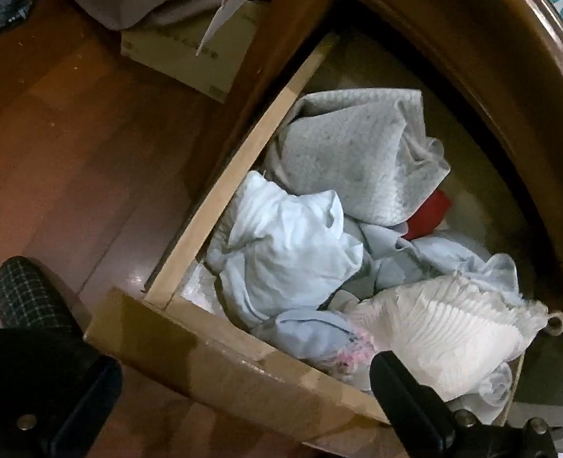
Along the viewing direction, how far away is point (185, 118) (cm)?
50.7
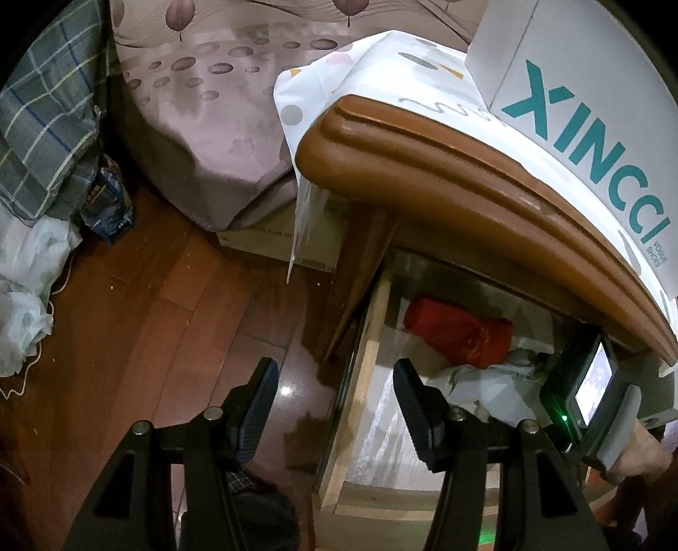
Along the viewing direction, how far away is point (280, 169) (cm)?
36.3
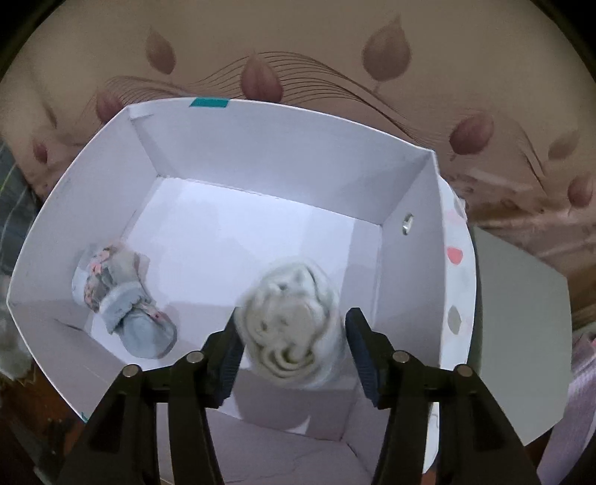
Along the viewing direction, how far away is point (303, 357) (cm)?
8.1
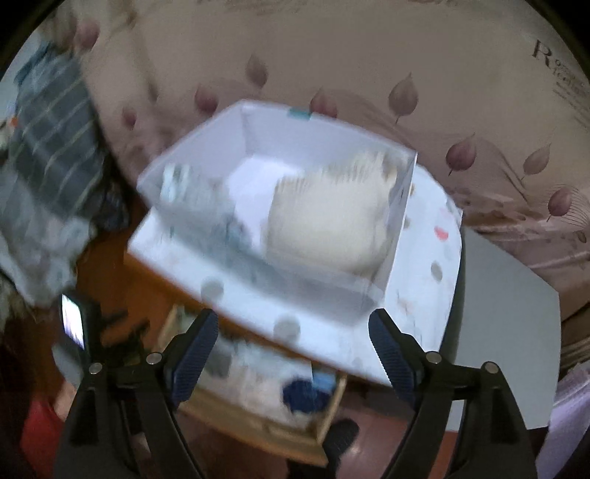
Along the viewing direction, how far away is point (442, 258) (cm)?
30.6
